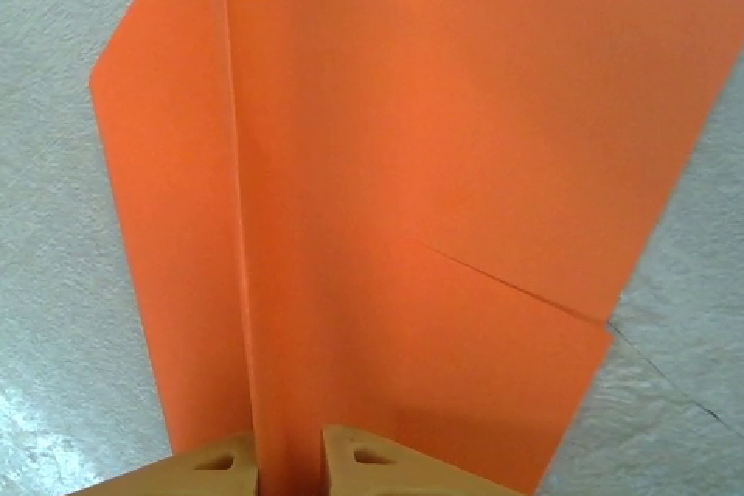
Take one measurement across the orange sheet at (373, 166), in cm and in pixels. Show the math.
True size ≈ 9.8 cm
Opposite edges: (108, 44), (623, 282)
Size in pixels = √((623 − 108)² + (282 − 44)²) = 567 px
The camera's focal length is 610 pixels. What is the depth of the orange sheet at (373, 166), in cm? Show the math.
Depth = focal length × true size / size in pixels = 610 × 9.8 / 567 = 10.5 cm
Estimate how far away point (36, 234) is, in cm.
11.1
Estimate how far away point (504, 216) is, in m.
0.098
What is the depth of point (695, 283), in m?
0.095
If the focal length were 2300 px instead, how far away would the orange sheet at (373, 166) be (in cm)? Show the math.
Depth = focal length × true size / size in pixels = 2300 × 9.8 / 567 = 39.8 cm
